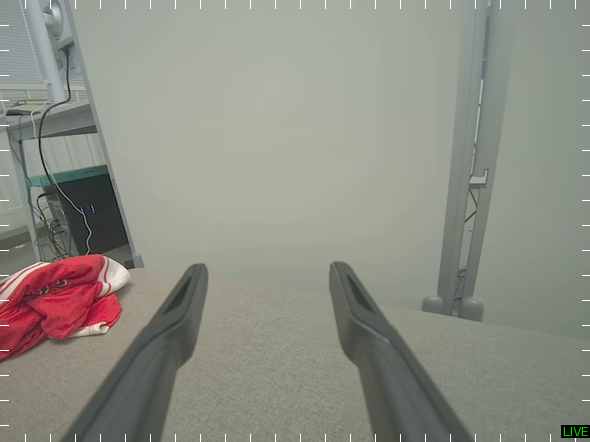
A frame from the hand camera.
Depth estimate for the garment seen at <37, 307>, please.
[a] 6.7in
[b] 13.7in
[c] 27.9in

b

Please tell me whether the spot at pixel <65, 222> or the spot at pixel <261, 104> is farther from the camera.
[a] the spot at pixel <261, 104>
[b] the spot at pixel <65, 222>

b

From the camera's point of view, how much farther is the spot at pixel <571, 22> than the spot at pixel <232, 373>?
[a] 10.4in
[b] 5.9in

b

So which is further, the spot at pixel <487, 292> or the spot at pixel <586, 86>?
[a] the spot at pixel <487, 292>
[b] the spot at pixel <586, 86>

a

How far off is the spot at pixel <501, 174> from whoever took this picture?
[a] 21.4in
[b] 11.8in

a

